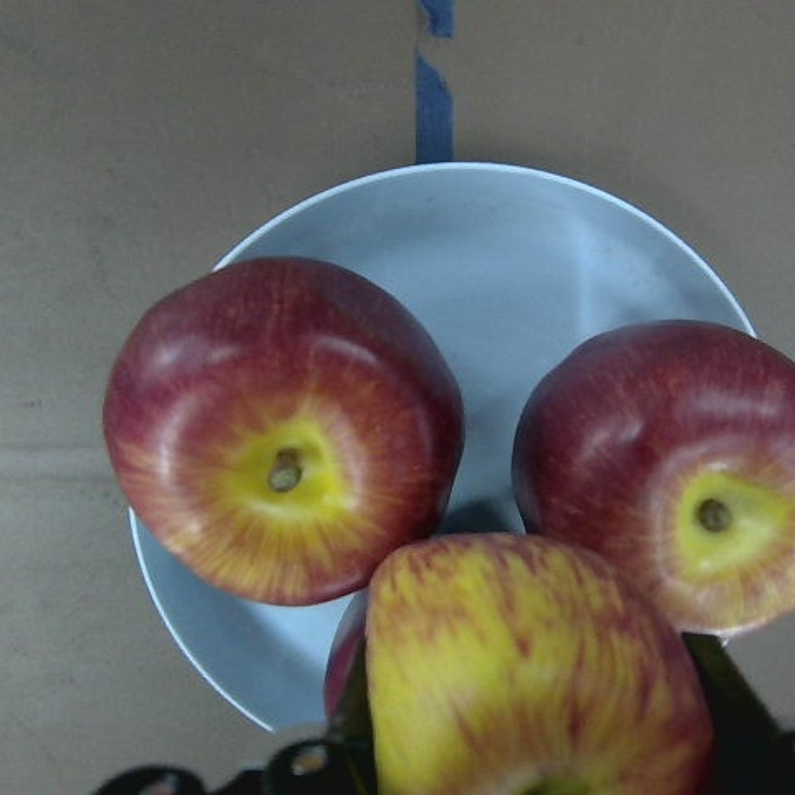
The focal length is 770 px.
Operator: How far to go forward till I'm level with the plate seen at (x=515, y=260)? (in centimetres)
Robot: 6.0 centimetres
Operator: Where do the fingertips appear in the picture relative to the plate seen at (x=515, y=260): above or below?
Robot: below
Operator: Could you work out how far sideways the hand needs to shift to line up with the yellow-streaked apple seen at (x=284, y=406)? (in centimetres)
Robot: 5.1 centimetres left
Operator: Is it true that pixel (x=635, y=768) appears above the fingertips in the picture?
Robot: no
